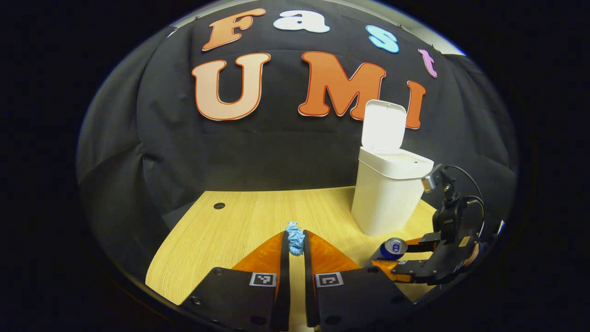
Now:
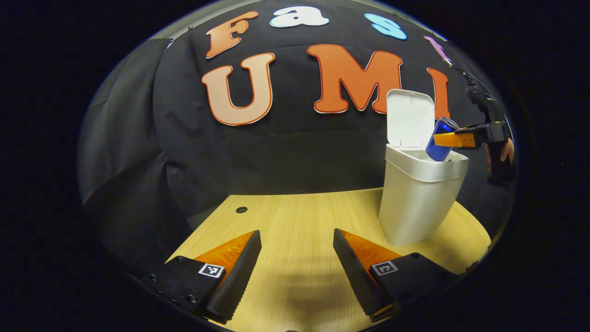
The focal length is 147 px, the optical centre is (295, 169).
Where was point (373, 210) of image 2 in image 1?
[345, 206]
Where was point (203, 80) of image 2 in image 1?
[193, 72]
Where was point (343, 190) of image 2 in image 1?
[316, 187]
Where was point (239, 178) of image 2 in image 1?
[217, 174]
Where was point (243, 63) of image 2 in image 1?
[238, 60]
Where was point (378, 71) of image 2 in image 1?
[361, 81]
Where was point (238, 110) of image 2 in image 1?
[224, 105]
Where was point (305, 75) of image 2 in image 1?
[295, 78]
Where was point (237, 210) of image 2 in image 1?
[214, 206]
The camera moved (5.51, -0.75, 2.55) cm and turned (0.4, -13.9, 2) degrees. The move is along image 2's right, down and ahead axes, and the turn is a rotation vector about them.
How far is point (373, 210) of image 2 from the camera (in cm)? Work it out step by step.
In image 1: (345, 206)
Lens distortion: too large to triangulate
Depth by eye ≈ 49.3 cm
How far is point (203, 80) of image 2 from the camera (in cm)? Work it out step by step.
In image 1: (193, 72)
Lens distortion: too large to triangulate
Depth by eye ≈ 38.8 cm
